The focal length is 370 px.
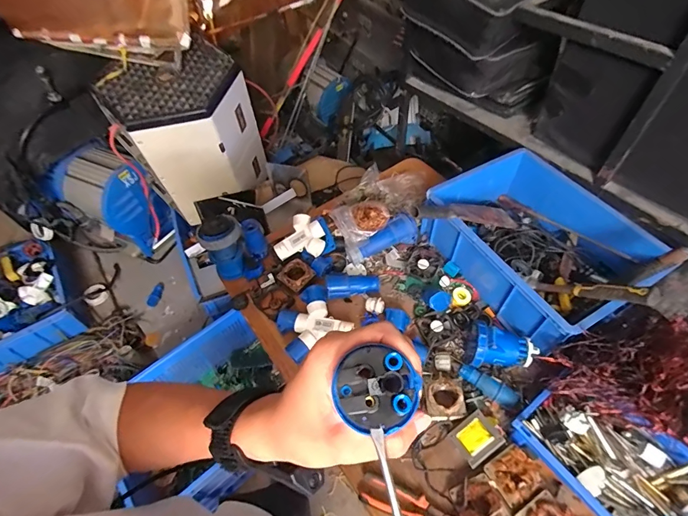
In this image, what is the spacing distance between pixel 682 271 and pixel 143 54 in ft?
6.236

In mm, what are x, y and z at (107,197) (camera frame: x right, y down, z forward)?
(-1056, -270, 1642)

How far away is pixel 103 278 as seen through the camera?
6.485ft

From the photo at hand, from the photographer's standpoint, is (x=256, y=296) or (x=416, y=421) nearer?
(x=416, y=421)

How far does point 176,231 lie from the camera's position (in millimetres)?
1883

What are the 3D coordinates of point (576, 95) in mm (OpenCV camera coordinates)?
(605, -421, 958)

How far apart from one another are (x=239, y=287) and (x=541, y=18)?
1.052 m

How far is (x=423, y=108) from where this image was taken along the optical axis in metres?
1.956

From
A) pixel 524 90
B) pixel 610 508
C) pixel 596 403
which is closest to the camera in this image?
pixel 610 508

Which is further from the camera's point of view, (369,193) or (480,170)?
(369,193)

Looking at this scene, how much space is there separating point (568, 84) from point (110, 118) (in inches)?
57.43

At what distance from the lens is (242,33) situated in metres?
1.639

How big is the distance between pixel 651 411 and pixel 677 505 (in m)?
0.153

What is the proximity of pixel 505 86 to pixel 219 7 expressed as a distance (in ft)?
3.844

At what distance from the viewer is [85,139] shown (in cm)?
155.7

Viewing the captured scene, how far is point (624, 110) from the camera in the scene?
0.879 m

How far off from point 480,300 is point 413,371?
812 millimetres

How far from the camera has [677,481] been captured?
66.0cm

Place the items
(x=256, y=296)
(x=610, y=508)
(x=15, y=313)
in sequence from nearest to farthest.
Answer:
(x=610, y=508) < (x=256, y=296) < (x=15, y=313)

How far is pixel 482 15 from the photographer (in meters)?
0.909

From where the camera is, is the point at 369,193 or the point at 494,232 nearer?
the point at 494,232

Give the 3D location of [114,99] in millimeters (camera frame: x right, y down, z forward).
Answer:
(-779, -537, 1249)

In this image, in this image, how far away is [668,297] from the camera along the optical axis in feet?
3.826
